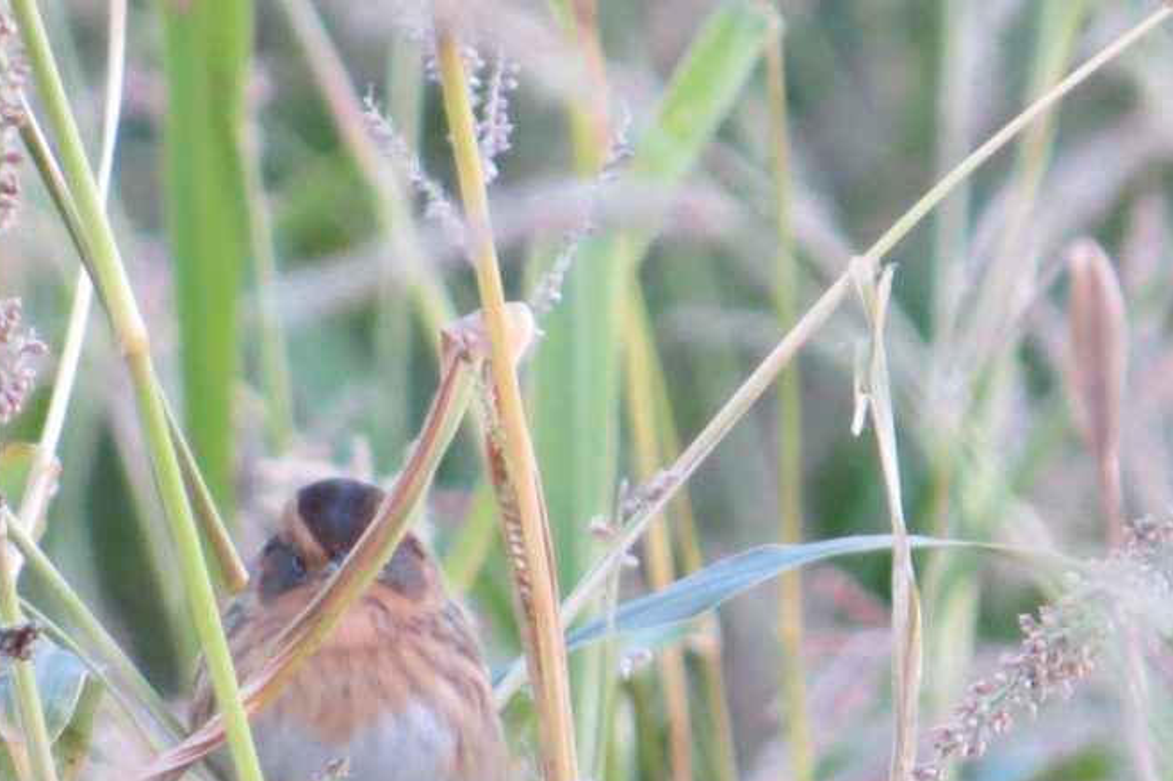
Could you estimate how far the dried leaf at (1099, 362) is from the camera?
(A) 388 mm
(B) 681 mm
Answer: B
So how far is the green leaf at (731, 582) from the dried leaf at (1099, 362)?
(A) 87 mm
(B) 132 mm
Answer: A
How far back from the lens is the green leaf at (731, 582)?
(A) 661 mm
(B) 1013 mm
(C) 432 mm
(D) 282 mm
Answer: A
